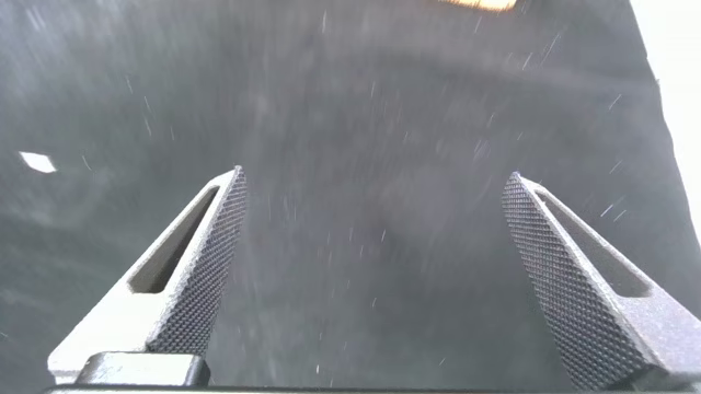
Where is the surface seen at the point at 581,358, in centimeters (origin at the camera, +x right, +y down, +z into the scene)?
(5.7, 3.9, 8.7)

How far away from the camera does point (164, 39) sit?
11.92 inches

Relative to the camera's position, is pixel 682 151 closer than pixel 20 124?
No

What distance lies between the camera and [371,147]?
0.900 ft

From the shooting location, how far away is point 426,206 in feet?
0.842

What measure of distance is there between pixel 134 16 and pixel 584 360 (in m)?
0.390

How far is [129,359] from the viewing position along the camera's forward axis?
6.7cm

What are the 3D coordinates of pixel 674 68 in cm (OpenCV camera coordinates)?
(32.0, -13.0, 34.6)

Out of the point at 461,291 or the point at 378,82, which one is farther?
the point at 378,82

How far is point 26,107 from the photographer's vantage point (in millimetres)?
263

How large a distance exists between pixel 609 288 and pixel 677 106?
355mm

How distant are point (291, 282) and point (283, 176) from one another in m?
0.077

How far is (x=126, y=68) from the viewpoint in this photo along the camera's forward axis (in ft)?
0.942

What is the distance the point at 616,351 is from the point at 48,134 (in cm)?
33.9

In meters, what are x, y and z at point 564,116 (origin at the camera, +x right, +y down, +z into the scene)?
(0.187, -0.073, 0.305)

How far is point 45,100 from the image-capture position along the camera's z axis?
0.879 ft

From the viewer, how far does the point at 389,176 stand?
264mm

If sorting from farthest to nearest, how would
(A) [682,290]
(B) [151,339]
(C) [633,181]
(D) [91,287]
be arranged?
(C) [633,181], (A) [682,290], (D) [91,287], (B) [151,339]

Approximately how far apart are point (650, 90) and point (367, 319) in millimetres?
340

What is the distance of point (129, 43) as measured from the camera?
0.298 metres

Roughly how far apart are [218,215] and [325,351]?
139 mm

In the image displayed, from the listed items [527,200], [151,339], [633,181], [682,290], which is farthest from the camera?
[633,181]

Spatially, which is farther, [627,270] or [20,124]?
[20,124]
